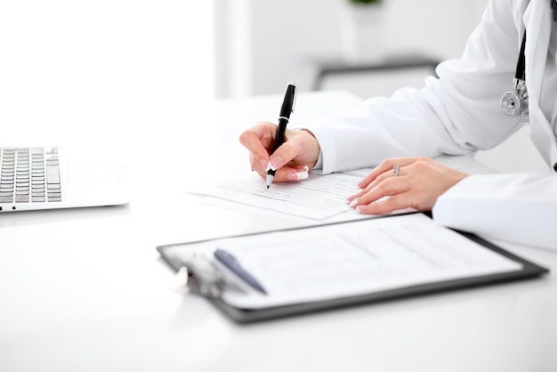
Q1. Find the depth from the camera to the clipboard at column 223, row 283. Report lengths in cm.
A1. 99.1 centimeters

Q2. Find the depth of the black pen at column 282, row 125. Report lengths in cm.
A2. 130.5 centimeters

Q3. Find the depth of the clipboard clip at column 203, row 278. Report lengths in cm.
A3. 98.8 centimeters

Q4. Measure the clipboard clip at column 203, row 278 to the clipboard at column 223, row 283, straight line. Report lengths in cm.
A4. 1.7 centimeters

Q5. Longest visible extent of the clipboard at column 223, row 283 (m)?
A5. 0.303 meters

